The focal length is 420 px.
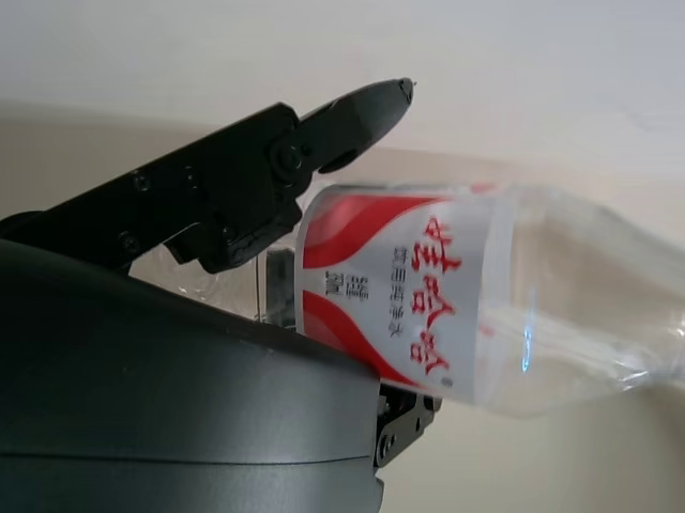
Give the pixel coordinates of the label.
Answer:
[407, 295]

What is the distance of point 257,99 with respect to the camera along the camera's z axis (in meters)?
0.30
